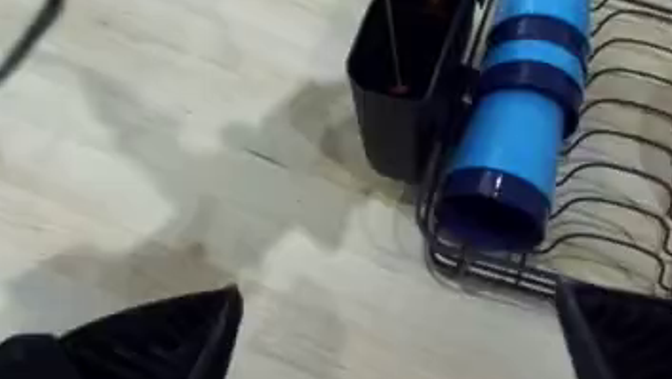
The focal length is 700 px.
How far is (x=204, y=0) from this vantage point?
58.8cm

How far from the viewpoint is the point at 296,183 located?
0.52 metres

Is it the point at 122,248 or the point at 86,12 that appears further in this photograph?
the point at 86,12

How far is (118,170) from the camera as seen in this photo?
0.53 metres

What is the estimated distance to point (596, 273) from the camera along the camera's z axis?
49.4 centimetres

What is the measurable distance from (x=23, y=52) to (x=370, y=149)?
0.29 metres

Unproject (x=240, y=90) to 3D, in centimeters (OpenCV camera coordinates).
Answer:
(-7.3, -7.6, 55.5)

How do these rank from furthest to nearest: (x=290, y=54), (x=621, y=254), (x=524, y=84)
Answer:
(x=290, y=54) → (x=621, y=254) → (x=524, y=84)

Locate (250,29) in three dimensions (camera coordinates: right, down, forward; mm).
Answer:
(-68, -128, 577)

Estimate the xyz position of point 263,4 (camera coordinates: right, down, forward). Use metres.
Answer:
(-0.058, -0.150, 0.586)

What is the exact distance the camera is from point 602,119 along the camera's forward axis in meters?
0.55

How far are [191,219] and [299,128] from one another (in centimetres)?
10.7

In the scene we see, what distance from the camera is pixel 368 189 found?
522mm

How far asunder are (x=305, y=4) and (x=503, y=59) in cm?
19.2

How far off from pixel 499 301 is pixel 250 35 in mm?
289

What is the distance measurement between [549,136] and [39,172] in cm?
36.4

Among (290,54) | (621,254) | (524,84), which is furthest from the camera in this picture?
(290,54)

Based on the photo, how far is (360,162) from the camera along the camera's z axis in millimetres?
531

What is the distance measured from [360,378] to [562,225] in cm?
18.8

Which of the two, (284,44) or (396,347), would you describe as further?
(284,44)

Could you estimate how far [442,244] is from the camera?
0.50 metres

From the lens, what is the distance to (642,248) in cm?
49.9

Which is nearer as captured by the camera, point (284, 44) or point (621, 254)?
point (621, 254)
